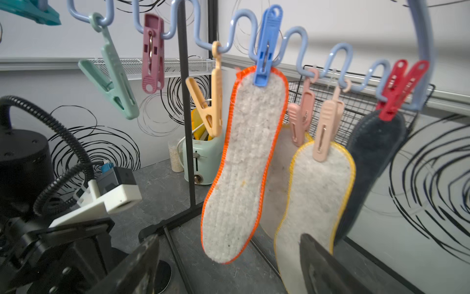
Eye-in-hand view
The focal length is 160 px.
Prompt: Does reaching the blue peg mean moving the hand left or right?
Response: Right, judging by the image.

Prompt: Vertically, in the gripper's view, how far is the blue peg from the jaws' center line?
Response: You need 97 millimeters up.

Prompt: how far ahead along the gripper direction is the blue peg
Response: 96 millimeters or so.

